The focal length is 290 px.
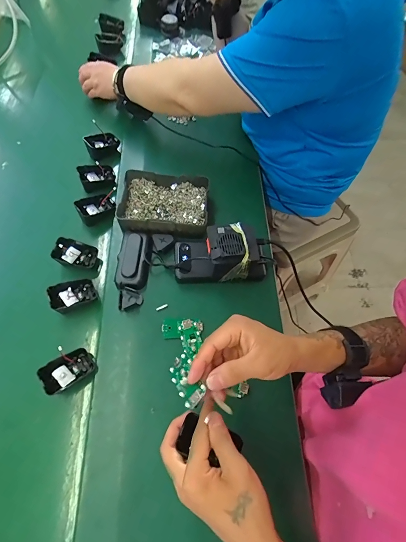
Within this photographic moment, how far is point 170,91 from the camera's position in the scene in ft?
1.69

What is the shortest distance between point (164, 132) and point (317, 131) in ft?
1.05

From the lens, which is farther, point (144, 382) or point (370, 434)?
point (144, 382)

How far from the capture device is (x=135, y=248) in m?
0.50

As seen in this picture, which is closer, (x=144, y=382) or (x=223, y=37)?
(x=144, y=382)

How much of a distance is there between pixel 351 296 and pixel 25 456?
124.8 cm

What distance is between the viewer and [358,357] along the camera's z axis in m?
0.37

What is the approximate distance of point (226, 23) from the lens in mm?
639

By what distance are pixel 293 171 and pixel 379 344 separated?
1.319 feet

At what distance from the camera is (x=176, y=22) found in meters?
0.83

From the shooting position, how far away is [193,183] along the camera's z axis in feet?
1.87

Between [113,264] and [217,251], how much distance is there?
0.19m

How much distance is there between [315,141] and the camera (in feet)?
1.89

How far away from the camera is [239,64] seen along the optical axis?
0.46 m

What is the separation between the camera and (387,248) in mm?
1443

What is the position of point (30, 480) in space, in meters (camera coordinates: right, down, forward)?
(-0.315, 0.381, 0.533)

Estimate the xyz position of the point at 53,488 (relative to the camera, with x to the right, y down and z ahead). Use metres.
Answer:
(-0.278, 0.406, 0.547)

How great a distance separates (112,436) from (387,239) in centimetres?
149.6

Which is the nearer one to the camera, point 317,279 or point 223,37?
point 223,37

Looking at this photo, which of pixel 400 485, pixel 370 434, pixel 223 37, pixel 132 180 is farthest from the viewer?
pixel 223 37

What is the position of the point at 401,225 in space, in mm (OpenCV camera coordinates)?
(967, -221, 1426)

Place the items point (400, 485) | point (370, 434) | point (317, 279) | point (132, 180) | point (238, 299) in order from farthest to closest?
point (317, 279) → point (132, 180) → point (238, 299) → point (370, 434) → point (400, 485)

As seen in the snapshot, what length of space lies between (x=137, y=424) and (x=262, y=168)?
0.56 meters
